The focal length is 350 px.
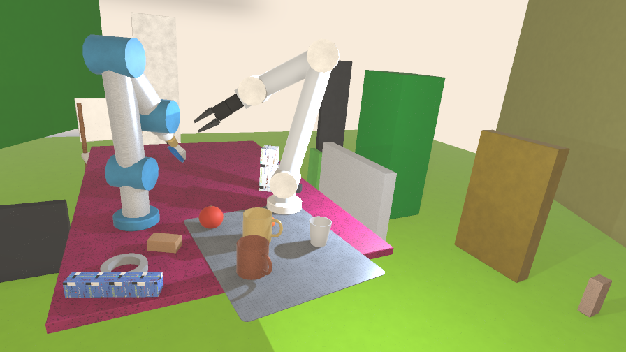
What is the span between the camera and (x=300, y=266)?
102.0cm

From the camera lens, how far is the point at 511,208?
87.65 inches

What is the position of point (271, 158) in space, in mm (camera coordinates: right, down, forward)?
(-177, -73, 1500)

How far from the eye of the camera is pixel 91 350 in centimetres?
150.2

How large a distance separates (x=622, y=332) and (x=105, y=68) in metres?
2.649

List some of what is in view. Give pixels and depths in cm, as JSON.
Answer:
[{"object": "mug", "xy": [260, 224], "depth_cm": 107.9}, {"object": "box", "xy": [267, 165], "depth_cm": 151.1}]

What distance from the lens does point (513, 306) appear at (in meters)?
2.012

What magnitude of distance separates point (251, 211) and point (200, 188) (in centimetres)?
47.4

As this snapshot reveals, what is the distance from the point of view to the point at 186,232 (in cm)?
115.3

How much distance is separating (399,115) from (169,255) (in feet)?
6.828

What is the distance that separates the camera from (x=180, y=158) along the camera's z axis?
4.700 feet

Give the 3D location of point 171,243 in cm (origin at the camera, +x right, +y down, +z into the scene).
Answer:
(-41.1, 19.6, 102.5)

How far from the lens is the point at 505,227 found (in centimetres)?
227.4

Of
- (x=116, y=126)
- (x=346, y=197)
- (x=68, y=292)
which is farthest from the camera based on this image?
(x=346, y=197)

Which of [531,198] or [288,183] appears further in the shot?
[531,198]

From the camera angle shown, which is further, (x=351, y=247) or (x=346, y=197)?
(x=346, y=197)

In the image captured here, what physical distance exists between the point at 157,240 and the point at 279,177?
1.518ft

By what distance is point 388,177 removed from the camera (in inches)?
88.64
